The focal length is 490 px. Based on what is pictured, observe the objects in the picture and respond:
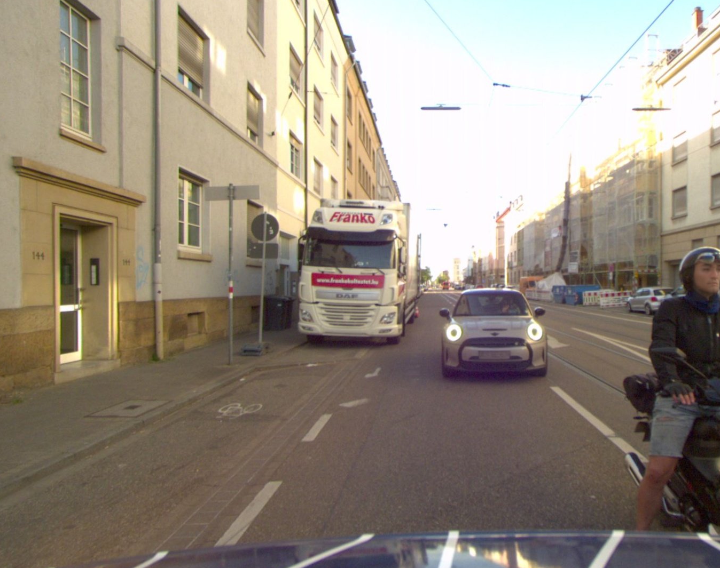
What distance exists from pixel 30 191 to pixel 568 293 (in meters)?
35.1

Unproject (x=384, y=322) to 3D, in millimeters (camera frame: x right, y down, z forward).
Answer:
(725, 924, 11692)

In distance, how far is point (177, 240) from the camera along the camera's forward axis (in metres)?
10.9

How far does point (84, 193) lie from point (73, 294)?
1.73 m

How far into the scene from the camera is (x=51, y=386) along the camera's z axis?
7.62m

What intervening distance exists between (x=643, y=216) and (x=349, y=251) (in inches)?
971

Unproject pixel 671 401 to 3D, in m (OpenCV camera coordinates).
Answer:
(1.37, 0.52, 1.89)

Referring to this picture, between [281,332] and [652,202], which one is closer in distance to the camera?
[281,332]

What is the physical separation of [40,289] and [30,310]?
31 cm

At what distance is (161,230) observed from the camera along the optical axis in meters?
10.4

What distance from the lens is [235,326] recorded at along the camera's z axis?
542 inches

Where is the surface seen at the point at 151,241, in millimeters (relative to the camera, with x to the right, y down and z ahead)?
(-3647, -771, 9896)

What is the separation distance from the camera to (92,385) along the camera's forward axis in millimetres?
8347

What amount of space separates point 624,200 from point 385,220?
2500 cm

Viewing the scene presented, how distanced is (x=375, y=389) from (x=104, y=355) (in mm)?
4426

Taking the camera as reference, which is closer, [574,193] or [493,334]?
[493,334]

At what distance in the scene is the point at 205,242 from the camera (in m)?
12.3

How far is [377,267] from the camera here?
11.7m

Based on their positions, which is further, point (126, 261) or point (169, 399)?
point (126, 261)

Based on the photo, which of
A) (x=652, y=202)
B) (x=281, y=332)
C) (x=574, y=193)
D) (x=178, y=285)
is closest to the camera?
(x=178, y=285)

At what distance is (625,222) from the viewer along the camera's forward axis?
33822 mm

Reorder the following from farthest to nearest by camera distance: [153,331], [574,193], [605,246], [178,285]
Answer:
[574,193]
[605,246]
[178,285]
[153,331]

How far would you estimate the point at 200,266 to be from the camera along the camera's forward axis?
11.8 metres
